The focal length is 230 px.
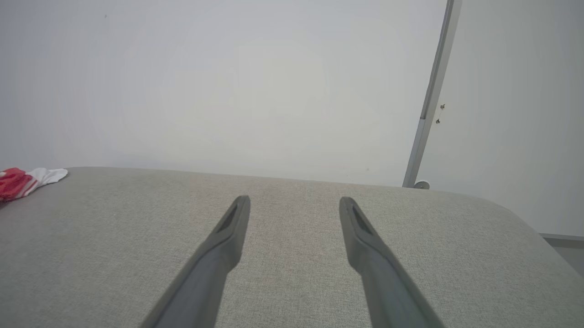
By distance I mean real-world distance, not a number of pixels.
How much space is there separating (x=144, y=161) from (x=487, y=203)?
2.886 ft

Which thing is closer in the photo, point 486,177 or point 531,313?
point 531,313

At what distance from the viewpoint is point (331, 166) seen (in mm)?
616

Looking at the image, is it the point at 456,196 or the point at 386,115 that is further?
the point at 386,115

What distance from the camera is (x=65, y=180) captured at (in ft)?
1.533

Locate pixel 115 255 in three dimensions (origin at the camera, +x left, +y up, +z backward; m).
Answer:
(0.223, -0.116, -0.277)

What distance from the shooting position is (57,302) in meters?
0.226

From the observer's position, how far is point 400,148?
567 millimetres

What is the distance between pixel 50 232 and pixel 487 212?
0.690 m

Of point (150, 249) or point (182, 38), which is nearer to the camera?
point (150, 249)

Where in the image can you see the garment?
[25,179]

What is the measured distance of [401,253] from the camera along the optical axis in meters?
0.281

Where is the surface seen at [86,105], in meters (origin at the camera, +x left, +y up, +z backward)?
(0.608, 0.171, -0.646)

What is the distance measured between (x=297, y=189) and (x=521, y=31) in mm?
620

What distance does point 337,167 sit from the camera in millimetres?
616

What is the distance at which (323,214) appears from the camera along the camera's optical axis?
13.62 inches

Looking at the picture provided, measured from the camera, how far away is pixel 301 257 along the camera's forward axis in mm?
274

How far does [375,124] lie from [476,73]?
27.2cm
